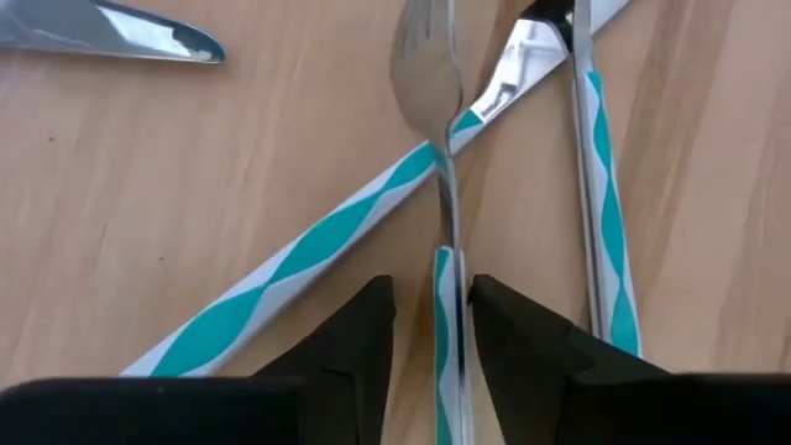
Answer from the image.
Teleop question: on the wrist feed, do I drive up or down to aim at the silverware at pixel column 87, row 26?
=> Up
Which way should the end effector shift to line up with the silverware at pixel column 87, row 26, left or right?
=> Left
